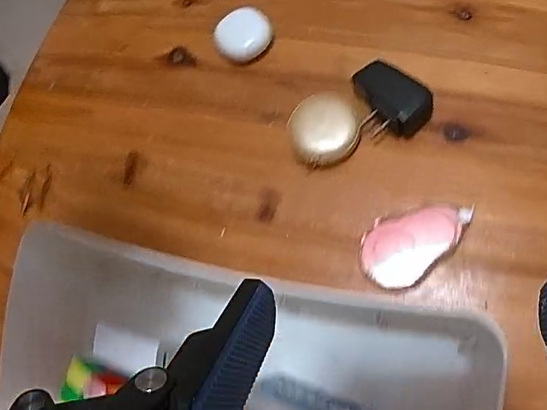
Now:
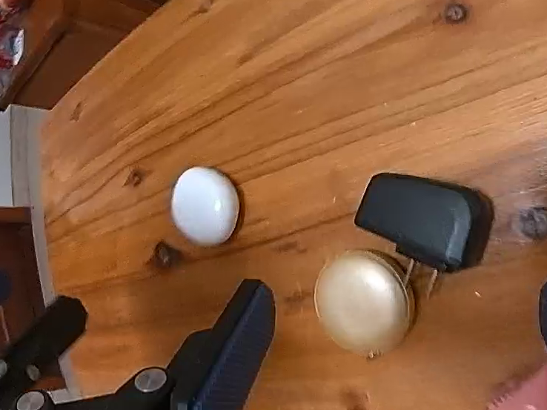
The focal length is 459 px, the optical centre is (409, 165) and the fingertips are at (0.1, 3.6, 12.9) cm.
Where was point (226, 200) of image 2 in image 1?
[263, 36]
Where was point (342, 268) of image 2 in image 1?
[324, 99]
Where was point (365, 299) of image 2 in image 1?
[328, 124]
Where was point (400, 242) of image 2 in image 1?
[374, 96]
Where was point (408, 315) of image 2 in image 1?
[349, 147]
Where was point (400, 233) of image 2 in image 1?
[376, 92]
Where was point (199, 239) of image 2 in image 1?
[225, 52]
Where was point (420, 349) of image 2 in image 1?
[340, 178]
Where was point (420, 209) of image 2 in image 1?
[394, 87]
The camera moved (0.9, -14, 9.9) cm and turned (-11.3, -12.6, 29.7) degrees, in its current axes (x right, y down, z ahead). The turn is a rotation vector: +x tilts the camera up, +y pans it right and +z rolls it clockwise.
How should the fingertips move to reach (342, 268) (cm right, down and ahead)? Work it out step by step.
Same point in image 1: (324, 99)
Lens distortion: small
Without the rotation = (324, 99) rotated by (11.3, 12.6, -29.7) degrees = (375, 36)
Parallax in y = 36 - 268 = -232 px
Pixels from centre = 36 - 165 = -129 px
Depth = (focal length * move down - pixels from centre * move ahead) / parallax = (459 * (-14) - (-129) * 9.9) / (-232) = (-6426 - (-1277.1)) / (-232) = -5148.9 / (-232) = 22.2 cm
Right of the camera = (x - centre x) * depth / focal length = (342 - 409) * 22.2 / 459 = -3.2 cm
Down from the camera = (y - centre y) * depth / focal length = (268 - 165) * 22.2 / 459 = 5.0 cm
From the fingertips = (right, down, depth) - fingertips = (-3.2, 5.0, 22.2) - (0.1, 3.6, 12.9) = (-3.3, 1.4, 9.3) cm
Is that point where the fingertips would close? no
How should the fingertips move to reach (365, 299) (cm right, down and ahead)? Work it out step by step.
Same point in image 1: (328, 124)
Lens distortion: small
Without the rotation = (328, 124) rotated by (11.3, 12.6, -29.7) degrees = (392, 56)
Parallax in y = 56 - 299 = -243 px
Pixels from centre = 56 - 165 = -109 px
Depth = (focal length * move down - pixels from centre * move ahead) / parallax = (459 * (-14) - (-109) * 9.9) / (-243) = (-6426 - (-1079.1)) / (-243) = -5346.9 / (-243) = 22.0 cm
Right of the camera ~ -2.2 cm
Down from the camera ~ 6.7 cm
From the fingertips = (right, down, depth) - fingertips = (-2.2, 6.7, 22.0) - (0.1, 3.6, 12.9) = (-2.3, 3.1, 9.1) cm
Is that point where the fingertips would close? no
